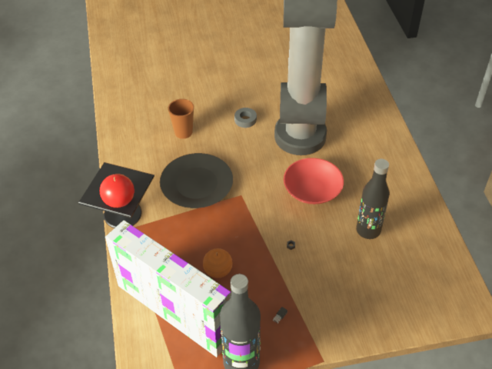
> How far is it from the cup at <181, 118> over to the bottle at <373, 202>? Round it.
2 ft or so.
> How far would I have to move to get from the spot at pixel <316, 11> to the spot at pixel <267, 301> in a straight line? Round it.
Around 2 ft.
> Length of the straight line joining the spot at pixel <194, 303> and the spot at pixel <272, 15>? Round it.
Roughly 4 ft in a straight line.
> is the cup at <181, 118> nearer to camera compared to the bottle at <373, 202>
(Y/N)
N
> how far away is the spot at pixel <206, 195> from the camera in this shot
Round it.
Depth: 6 ft.
> Kindly provide the distance between the spot at pixel <280, 68> and the spot at pixel <206, 195>. Round it.
About 2 ft apart.
